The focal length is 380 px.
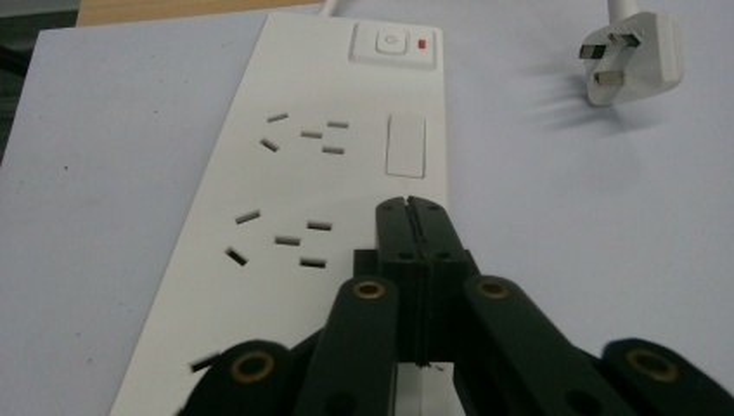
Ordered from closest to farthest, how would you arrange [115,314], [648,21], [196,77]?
[115,314] < [648,21] < [196,77]

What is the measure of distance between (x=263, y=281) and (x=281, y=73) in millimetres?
93

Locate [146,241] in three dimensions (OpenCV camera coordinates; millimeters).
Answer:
(-85, 13, 143)

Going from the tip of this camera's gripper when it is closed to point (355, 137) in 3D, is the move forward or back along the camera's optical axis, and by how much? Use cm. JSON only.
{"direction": "forward", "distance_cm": 2.9}

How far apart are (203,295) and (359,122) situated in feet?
0.273

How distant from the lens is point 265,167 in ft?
0.439

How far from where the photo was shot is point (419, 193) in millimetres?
131

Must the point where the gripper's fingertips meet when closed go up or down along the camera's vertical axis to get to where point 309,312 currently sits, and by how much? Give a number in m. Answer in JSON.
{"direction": "down", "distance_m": 0.022}

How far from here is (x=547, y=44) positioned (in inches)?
8.68

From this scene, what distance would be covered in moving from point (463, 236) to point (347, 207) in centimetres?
5.4

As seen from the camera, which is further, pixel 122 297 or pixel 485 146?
pixel 485 146

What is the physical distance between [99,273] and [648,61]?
238mm

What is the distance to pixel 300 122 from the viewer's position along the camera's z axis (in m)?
0.146

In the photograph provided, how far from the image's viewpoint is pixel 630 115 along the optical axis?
7.60 inches

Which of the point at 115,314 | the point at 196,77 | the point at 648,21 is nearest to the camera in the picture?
the point at 115,314

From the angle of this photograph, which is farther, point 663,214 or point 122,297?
point 663,214

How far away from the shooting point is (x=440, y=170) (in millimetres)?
137

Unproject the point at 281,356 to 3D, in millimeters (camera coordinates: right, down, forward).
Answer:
(-14, 23, 59)

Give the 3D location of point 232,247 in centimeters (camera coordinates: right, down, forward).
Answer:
(-4.2, 1.2, 11.7)

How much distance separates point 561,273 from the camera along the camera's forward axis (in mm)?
146

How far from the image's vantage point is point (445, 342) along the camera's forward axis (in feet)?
0.257

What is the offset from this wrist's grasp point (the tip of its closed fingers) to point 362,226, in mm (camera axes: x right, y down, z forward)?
(-11, -2, 10)

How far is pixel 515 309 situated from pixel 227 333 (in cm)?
7.7

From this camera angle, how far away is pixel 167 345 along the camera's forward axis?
10.2 cm

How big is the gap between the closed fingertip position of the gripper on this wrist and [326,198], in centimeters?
3.0

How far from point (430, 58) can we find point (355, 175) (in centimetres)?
7.2
